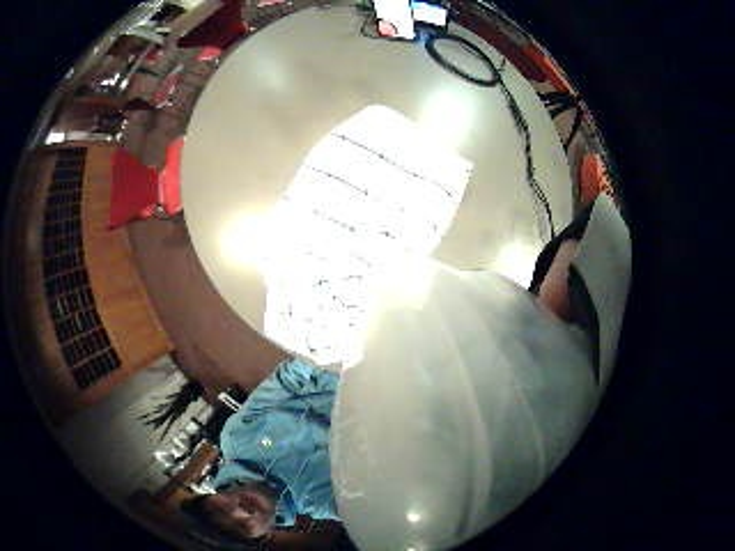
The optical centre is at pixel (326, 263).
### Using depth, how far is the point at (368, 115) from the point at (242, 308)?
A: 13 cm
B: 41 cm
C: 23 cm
B

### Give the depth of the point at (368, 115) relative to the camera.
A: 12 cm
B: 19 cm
B

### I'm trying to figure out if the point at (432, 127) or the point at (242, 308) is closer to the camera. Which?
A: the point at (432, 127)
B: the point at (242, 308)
A

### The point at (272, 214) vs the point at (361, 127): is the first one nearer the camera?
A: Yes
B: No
B

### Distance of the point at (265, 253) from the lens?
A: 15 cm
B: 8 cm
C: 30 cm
C

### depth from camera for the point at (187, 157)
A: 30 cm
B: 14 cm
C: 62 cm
A

